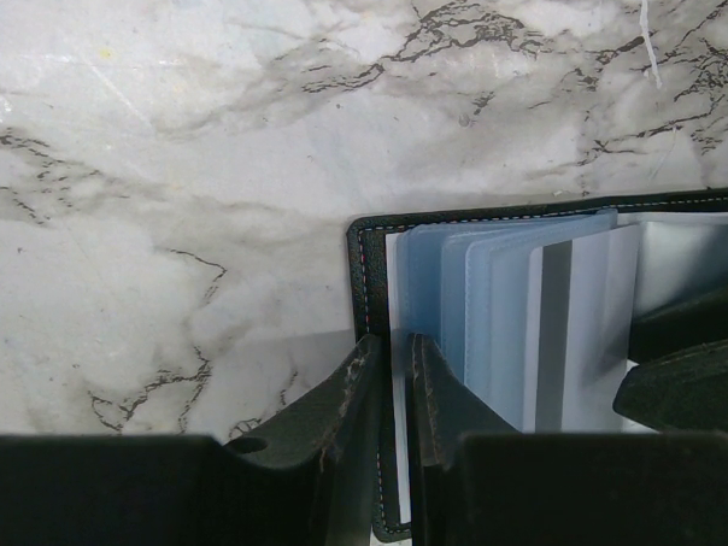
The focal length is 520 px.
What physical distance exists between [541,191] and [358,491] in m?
0.10

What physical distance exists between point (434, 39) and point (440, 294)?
6.7 centimetres

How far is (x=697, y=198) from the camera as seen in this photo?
0.530 ft

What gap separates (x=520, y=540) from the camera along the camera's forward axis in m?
0.03

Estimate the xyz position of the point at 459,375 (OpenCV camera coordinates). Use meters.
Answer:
(0.026, 0.028, 0.140)

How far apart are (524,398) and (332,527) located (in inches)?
3.87

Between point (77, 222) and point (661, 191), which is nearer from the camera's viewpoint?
point (77, 222)

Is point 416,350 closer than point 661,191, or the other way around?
point 416,350

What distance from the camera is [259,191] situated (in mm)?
138

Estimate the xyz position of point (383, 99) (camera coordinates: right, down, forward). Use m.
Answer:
(0.006, -0.046, 0.138)

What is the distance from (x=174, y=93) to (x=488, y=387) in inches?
4.31

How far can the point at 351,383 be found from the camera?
104 mm

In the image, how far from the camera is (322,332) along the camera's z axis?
0.15 m

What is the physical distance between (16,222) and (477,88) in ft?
0.39

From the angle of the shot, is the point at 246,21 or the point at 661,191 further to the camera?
the point at 661,191

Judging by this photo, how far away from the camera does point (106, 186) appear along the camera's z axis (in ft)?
0.43

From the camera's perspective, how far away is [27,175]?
0.421 ft

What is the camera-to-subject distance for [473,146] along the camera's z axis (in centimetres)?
14.5

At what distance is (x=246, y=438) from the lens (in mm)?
79

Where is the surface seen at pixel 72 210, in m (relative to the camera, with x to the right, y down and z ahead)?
(-0.068, -0.015, 0.132)

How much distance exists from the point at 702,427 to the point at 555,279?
0.185ft
